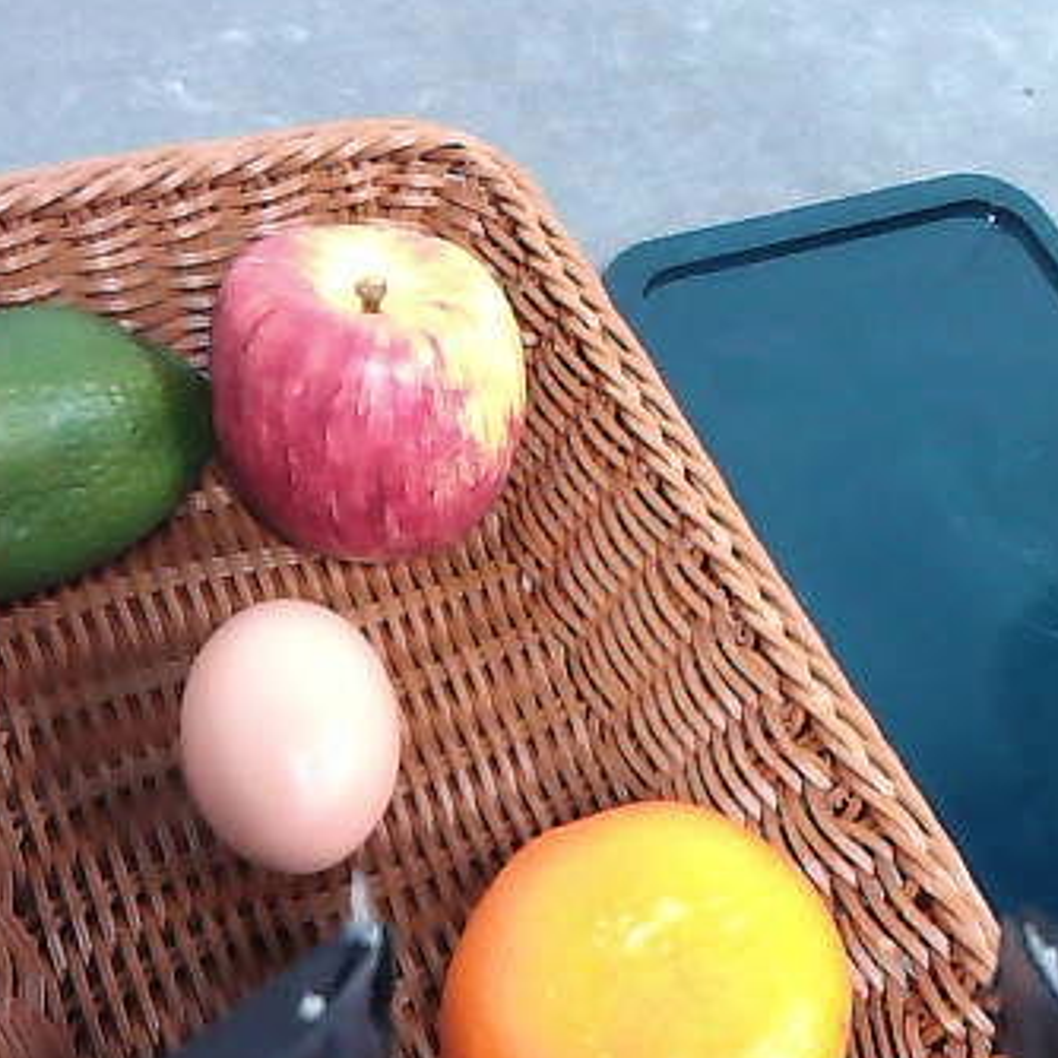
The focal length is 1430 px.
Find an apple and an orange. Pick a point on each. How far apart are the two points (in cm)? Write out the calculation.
Apple: pixel (369, 384), depth ≈ 30.3 cm
Orange: pixel (644, 1015), depth ≈ 25.2 cm
Offset in the image plane ≈ 13.3 cm
Depth offset = 30.3 - 25.2 = 5.1 cm
Total distance = √(offset in the image plane² + depth offset²) = √(13.3² + 5.1²) = 14.2 cm
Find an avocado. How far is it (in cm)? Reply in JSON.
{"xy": [7, 448], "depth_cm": 29.5}
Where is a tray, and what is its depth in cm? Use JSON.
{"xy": [1050, 587], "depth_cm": 40.9}
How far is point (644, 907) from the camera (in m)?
0.26
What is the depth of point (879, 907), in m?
0.29
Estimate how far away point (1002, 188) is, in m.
0.49
